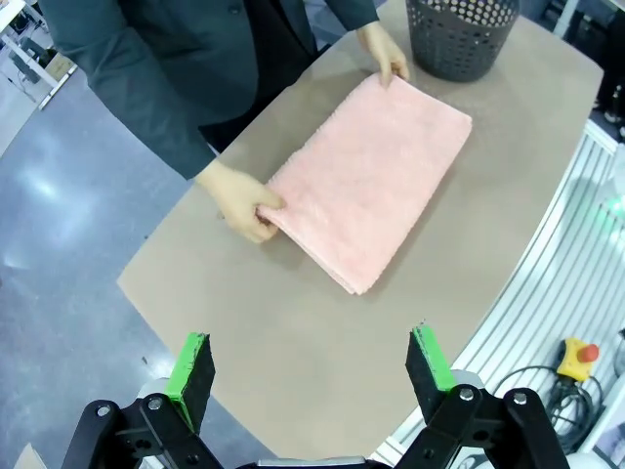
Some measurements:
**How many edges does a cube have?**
Twelve edges

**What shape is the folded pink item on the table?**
Roughly rectangular

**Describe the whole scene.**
A person in a dark jacket holds a folded pink cloth by two of its corners on a beige table. A dark basket with holes stands near the top edge, and two black gripper fingers with green parts show at the bottom. To the right are a ribbed metal surface and a yellow box with a red button, and a grey floor is visible on the left.

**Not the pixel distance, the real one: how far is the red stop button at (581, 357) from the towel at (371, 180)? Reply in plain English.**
That's roughly 0.573m.

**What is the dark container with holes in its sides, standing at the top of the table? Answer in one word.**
Basket

